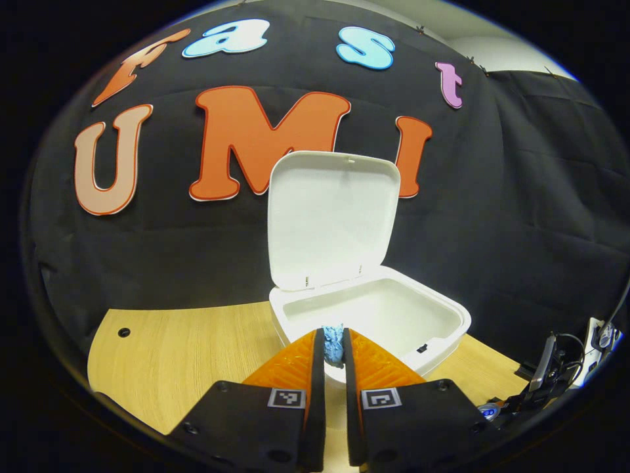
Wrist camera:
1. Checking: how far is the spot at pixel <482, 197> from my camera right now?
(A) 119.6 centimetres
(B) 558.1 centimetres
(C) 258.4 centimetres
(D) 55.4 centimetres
D
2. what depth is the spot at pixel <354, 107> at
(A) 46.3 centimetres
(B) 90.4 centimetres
A
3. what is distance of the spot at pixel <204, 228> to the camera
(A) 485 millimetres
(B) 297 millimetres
A
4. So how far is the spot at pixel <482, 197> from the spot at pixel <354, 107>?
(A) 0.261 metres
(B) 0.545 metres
B
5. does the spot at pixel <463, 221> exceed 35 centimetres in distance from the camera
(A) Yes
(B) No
A
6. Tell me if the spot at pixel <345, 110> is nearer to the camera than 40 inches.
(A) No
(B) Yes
B
